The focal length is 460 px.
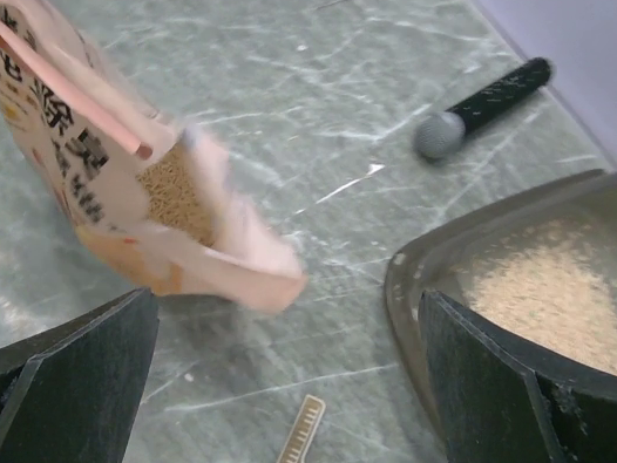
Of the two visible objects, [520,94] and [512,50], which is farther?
[512,50]

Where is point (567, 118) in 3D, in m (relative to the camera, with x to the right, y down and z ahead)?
(0.345, -0.150, 0.618)

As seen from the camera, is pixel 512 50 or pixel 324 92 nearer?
pixel 324 92

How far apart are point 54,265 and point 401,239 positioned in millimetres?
340

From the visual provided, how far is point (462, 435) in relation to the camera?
11.0cm

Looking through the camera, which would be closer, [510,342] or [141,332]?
[510,342]

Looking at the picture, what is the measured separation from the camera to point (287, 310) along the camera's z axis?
0.441 metres

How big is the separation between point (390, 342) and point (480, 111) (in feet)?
0.956

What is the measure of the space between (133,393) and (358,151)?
0.432 meters

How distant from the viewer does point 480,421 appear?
99mm

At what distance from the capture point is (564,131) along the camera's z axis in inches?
23.97

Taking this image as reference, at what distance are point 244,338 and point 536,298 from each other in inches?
12.27

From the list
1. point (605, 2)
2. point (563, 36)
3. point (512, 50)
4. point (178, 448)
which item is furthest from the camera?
point (512, 50)

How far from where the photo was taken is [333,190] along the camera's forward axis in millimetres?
500

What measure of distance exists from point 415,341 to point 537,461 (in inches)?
12.38

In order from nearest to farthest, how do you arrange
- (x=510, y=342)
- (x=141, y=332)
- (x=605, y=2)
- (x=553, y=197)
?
(x=510, y=342) → (x=141, y=332) → (x=553, y=197) → (x=605, y=2)

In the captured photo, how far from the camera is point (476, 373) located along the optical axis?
101 mm

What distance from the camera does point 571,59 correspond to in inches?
23.86

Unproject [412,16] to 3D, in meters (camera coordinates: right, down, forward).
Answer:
(0.139, -0.288, 0.623)

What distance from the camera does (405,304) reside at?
0.388m

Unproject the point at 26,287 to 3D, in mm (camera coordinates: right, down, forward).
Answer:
(-248, 49, 398)

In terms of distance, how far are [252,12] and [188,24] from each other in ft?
0.267

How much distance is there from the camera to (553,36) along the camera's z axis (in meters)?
0.611
